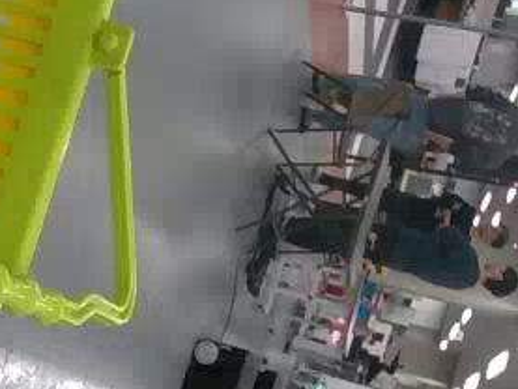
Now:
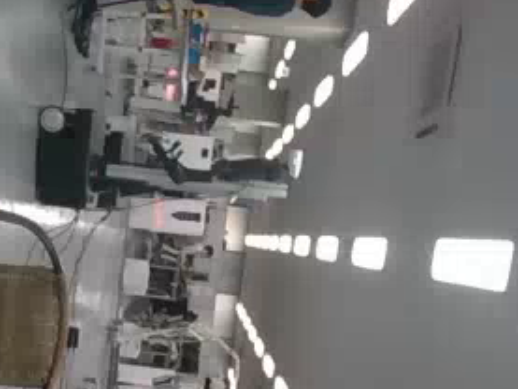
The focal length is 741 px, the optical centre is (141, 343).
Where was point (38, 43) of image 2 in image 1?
[209, 279]
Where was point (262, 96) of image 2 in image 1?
[431, 354]
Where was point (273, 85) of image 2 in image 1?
[445, 345]
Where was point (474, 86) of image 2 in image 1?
out of view
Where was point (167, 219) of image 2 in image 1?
out of view
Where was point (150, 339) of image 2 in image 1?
out of view
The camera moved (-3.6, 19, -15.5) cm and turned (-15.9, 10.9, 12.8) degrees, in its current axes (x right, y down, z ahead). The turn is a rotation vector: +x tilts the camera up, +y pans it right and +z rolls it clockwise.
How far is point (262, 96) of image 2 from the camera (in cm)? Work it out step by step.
Match in image 1: (431, 354)
Lens distortion: small
Without the rotation = (431, 354) rotated by (15.9, -10.9, -12.8) degrees = (260, 100)
Disparity in y = 100 - 96 = 4 px, too small to triangulate
Depth ~ 1062.6 cm
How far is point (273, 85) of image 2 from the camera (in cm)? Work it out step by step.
Match in image 1: (445, 345)
Lens distortion: small
Without the rotation = (445, 345) rotated by (15.9, -10.9, -12.8) degrees = (272, 88)
Disparity in y = 88 - 85 = 3 px, too small to triangulate
Depth ~ 1055.1 cm
